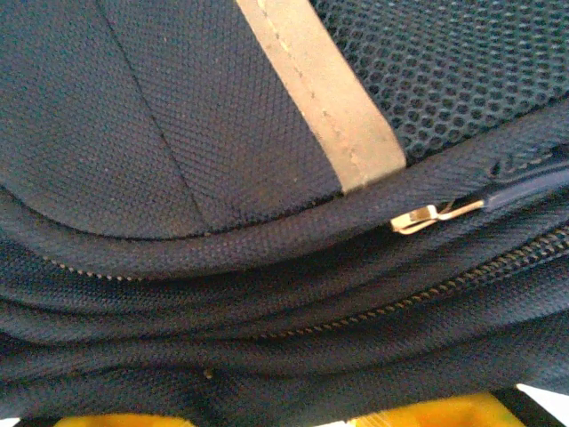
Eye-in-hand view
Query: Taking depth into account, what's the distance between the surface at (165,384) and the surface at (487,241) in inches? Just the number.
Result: 2.5
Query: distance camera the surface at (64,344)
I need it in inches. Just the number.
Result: 2.6
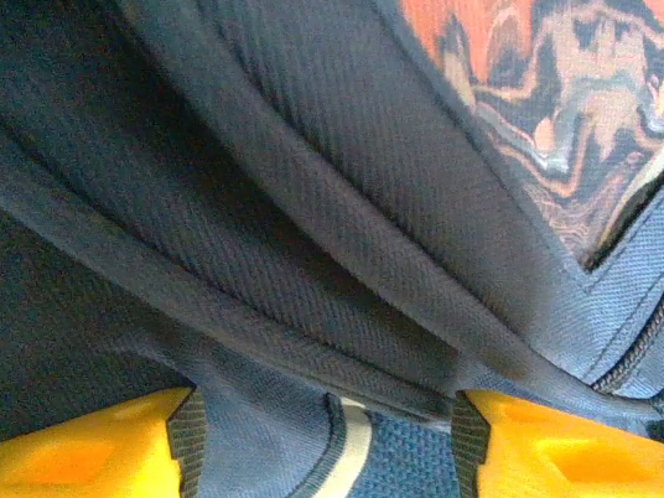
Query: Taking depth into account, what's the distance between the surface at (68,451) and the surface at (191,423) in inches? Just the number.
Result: 0.8
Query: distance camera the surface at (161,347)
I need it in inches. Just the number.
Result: 3.3
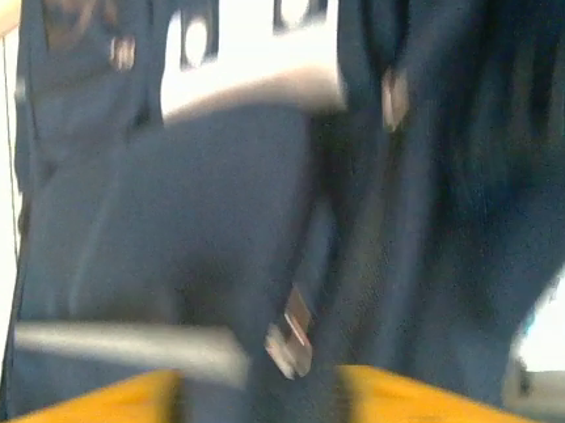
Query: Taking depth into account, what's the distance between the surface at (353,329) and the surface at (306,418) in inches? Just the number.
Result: 1.5
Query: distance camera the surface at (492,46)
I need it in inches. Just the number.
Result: 7.7
